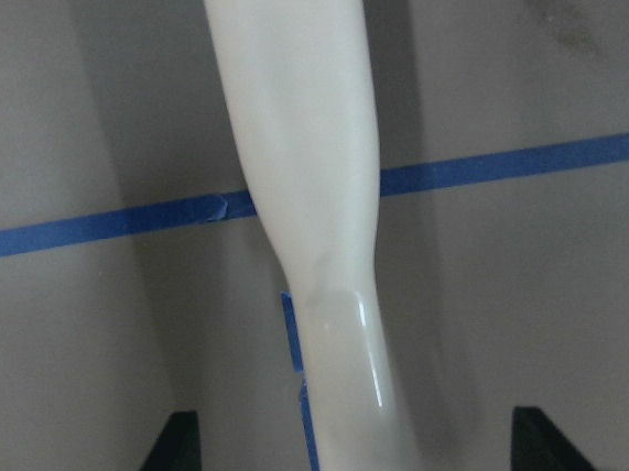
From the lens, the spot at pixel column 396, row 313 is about 19.9 cm away.
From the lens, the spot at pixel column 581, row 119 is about 18.2 cm away.
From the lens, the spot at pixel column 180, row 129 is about 18.3 cm away.
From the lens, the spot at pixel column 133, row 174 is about 18.7 cm away.
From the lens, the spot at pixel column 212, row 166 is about 18.6 cm away.
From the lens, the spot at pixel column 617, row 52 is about 17.7 cm away.
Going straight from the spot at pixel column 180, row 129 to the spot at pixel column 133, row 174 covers 2.4 cm.
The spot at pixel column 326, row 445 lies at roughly 14.2 cm from the camera.
